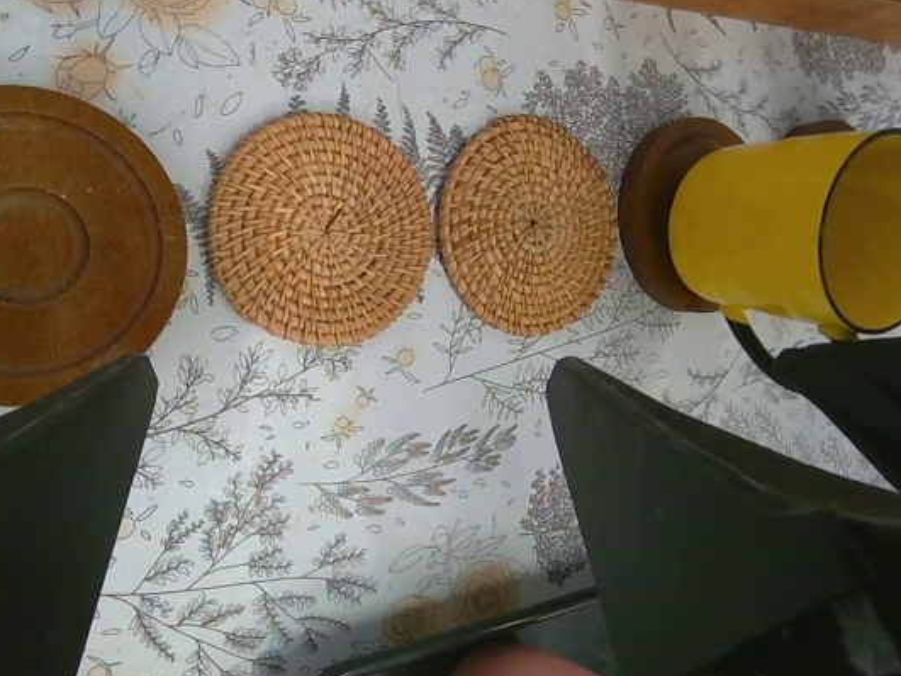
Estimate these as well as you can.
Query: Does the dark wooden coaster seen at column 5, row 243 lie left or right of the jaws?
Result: left
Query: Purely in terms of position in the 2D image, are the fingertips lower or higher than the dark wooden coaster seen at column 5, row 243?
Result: lower
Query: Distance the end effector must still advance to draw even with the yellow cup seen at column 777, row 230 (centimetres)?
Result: 12 centimetres
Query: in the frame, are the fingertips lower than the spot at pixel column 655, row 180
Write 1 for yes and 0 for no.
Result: 1
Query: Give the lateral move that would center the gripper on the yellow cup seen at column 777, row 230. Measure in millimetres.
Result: right: 181 millimetres
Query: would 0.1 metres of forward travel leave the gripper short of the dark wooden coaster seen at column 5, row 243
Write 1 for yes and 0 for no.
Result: 0
